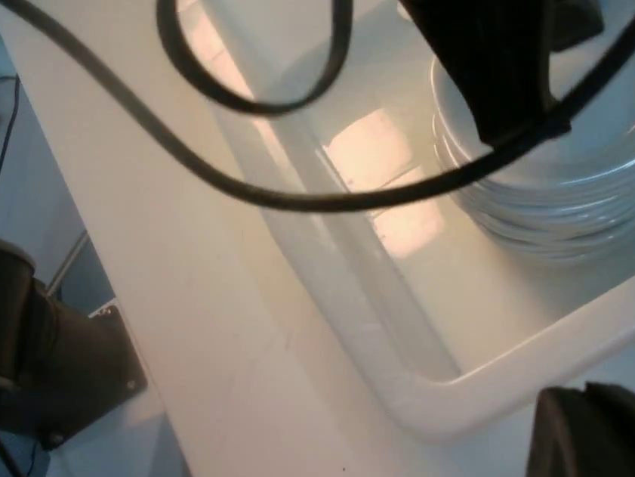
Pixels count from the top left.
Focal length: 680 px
1. What distance is point [123, 341] from the camera at?
approximately 53 centimeters
2. Report the point-to-point distance between point [295, 69] and point [578, 252].
approximately 29 centimeters
3. Range to point [578, 252]?
approximately 39 centimeters
4. I need to know which is nearer the camera, point [136, 252] or point [457, 373].
point [457, 373]
5. Next, the distance between point [258, 316] and point [123, 341].
approximately 11 centimeters
6. Estimate the camera's range to point [295, 69].
approximately 57 centimeters
